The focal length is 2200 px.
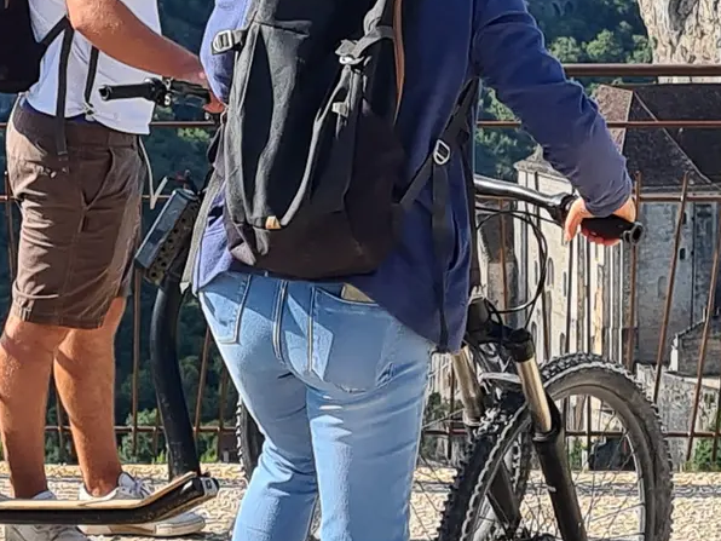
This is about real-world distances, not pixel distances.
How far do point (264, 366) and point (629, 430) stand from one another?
1179 millimetres

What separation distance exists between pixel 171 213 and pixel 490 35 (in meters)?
1.80

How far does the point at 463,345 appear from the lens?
3481mm

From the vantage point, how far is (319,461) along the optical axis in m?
2.98

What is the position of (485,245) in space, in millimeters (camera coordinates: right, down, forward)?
(291, -59, 5102)

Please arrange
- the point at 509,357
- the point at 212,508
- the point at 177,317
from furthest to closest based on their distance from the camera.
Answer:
the point at 212,508 > the point at 177,317 > the point at 509,357

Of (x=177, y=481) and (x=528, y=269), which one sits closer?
(x=177, y=481)

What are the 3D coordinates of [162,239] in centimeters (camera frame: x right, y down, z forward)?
(-42, -7, 464)

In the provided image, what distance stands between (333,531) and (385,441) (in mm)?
142

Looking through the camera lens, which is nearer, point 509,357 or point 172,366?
point 509,357

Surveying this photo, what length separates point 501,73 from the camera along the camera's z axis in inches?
116

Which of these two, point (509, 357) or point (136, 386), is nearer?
point (509, 357)

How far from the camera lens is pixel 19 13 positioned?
4.50 m

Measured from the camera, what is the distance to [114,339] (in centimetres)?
496

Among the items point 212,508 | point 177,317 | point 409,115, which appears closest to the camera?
point 409,115

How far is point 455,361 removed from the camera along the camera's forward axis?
3.79 meters

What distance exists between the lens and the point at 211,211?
310 centimetres

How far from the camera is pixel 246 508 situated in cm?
324

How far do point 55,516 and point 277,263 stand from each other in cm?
211

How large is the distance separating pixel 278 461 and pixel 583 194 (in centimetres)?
59

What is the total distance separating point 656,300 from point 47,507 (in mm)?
47107

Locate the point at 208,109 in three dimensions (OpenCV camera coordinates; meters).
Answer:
(-0.31, -0.33, 4.50)

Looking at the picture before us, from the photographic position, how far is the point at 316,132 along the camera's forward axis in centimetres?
282
